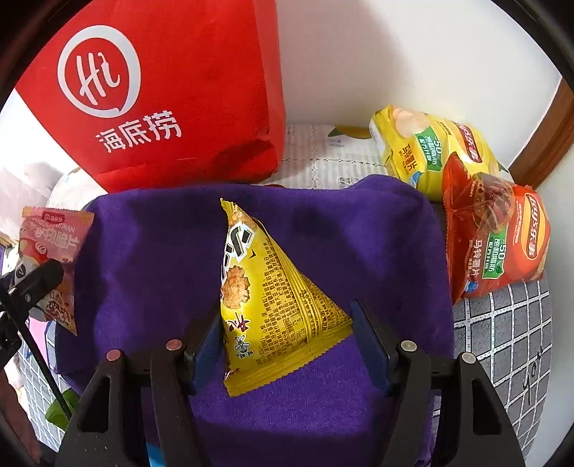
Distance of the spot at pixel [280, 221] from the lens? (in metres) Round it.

I'd say 0.17 metres.

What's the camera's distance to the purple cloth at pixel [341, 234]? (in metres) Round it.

0.17 metres.

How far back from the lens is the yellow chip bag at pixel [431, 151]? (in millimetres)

155 millimetres from the camera.

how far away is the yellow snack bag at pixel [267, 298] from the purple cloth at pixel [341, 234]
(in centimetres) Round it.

About 10 centimetres apart.

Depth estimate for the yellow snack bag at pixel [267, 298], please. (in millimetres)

Maybe 89 millimetres.

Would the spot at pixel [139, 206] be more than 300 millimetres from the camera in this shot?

No.

